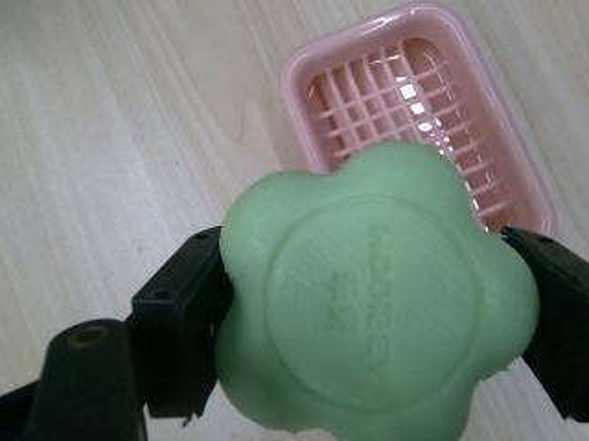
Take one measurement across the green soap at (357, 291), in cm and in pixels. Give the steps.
Actual span ≈ 5.6 cm
Opposite edges: (236, 291), (534, 291)
Span in pixels = 534 - 236 = 298 px
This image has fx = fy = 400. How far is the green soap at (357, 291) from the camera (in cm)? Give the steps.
Depth = focal length * actual span / span in pixels = 400 * 5.6 / 298 = 7.5 cm
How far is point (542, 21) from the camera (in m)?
0.198
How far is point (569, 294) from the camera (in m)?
0.072
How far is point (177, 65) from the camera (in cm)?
20.4
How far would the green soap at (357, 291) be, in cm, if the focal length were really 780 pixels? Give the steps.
Depth = focal length * actual span / span in pixels = 780 * 5.6 / 298 = 14.7 cm
